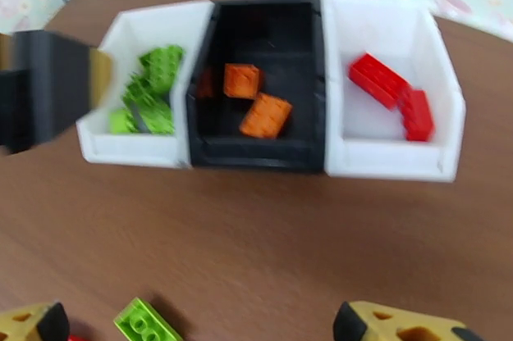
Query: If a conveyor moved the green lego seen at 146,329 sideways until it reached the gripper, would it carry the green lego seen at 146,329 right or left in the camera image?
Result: Right
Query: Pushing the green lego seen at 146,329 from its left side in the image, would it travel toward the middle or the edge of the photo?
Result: The middle
